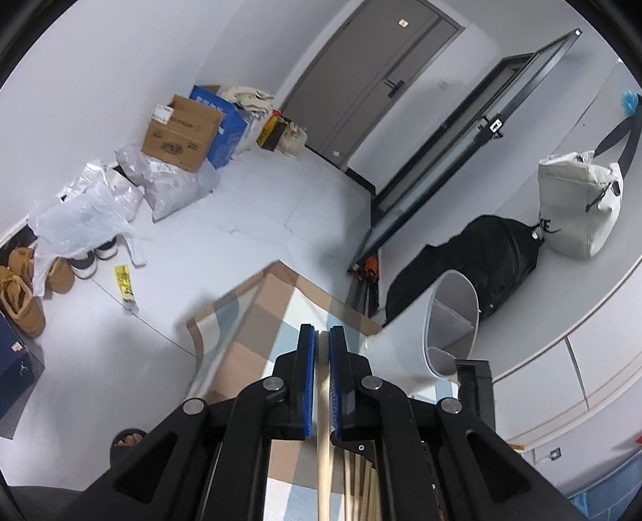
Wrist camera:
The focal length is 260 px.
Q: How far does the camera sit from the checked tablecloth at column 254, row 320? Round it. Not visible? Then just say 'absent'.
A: Roughly 29 centimetres.
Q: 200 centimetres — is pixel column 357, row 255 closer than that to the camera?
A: Yes.
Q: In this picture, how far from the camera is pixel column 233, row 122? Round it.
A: Roughly 105 centimetres.
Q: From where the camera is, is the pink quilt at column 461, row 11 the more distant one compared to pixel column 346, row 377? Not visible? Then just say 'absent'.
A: absent
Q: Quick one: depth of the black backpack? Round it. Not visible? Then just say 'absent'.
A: Roughly 52 centimetres.
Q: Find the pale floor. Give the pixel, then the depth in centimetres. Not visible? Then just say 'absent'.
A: column 246, row 212, 111 centimetres
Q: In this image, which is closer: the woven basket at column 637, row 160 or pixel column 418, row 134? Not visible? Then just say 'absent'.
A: absent
